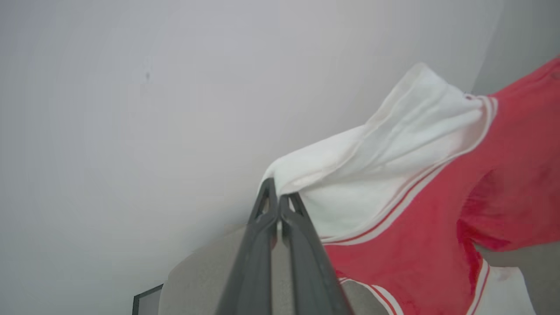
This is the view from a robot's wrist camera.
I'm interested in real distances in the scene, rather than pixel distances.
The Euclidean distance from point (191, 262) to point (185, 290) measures 0.052 m.
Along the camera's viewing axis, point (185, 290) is 0.405 m out.
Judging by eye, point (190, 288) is 0.405 m from the camera.
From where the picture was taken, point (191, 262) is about 0.443 m away.
